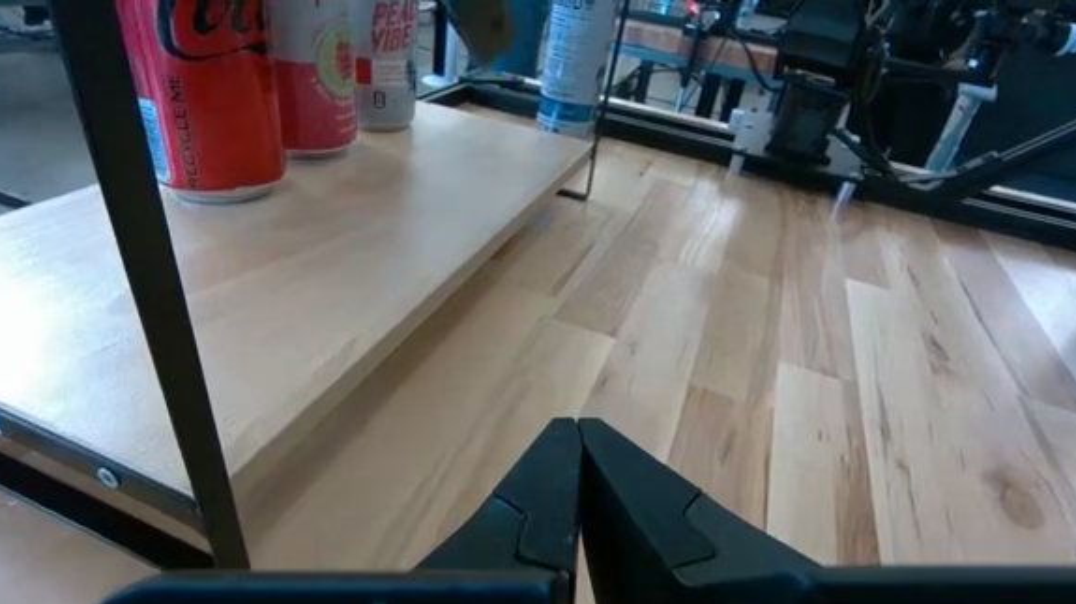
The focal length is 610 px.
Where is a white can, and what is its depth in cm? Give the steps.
Location: (577, 49)
Opposite edges: (544, 61), (605, 70)
Span in the image = sqrt((605 - 544)**2 + (70 - 61)**2) = 62 px
Real span ~ 5.7 cm
Depth = focal length * real span / span in the image = 610 * 5.7 / 62 = 56.1 cm
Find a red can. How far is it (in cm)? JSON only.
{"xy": [197, 40], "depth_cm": 26.0}
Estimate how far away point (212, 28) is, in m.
0.261
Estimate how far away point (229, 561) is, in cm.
18.1
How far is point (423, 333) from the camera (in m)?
0.319
